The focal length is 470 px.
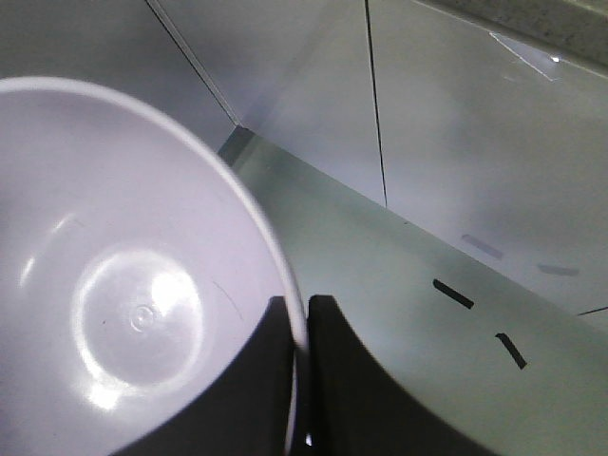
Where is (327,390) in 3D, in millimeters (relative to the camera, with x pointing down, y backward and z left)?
(29, -77, -4)

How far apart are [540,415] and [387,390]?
1.082 m

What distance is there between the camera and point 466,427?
992 mm

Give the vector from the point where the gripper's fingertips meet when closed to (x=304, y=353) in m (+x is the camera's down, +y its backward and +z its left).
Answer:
(-0.001, 0.022, 0.000)

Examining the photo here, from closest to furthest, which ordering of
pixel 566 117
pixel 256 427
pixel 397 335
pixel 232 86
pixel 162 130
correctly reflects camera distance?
pixel 256 427 < pixel 162 130 < pixel 566 117 < pixel 232 86 < pixel 397 335

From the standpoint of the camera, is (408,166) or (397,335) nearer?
(408,166)

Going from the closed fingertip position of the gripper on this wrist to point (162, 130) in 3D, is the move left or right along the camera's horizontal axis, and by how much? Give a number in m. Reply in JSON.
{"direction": "left", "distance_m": 0.032}

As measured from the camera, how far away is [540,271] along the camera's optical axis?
788 mm

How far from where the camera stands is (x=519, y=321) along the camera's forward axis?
40.54 inches

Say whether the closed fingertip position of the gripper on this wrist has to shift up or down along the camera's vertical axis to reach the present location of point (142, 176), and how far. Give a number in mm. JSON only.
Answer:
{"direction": "up", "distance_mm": 41}

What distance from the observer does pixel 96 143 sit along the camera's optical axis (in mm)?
131

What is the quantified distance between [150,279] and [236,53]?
63.7 cm

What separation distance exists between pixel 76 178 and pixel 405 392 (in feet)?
0.376

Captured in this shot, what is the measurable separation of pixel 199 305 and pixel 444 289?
1.003 meters

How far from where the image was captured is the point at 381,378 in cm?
8.0

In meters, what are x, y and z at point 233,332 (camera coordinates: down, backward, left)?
(0.038, -0.151, 0.022)

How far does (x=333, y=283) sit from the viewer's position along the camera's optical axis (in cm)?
113.0

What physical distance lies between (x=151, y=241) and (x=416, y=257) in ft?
3.300

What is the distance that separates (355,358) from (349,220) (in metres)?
1.083

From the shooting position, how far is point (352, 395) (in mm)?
74

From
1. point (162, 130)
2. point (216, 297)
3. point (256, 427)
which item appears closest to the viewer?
point (256, 427)

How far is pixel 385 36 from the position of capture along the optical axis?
1.519ft

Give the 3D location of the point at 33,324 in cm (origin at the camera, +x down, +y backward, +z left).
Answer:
(3.7, -16.0, 9.0)

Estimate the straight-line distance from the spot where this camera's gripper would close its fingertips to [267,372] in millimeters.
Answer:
40

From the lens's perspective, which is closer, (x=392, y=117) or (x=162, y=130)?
(x=162, y=130)

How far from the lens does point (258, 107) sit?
0.912 meters
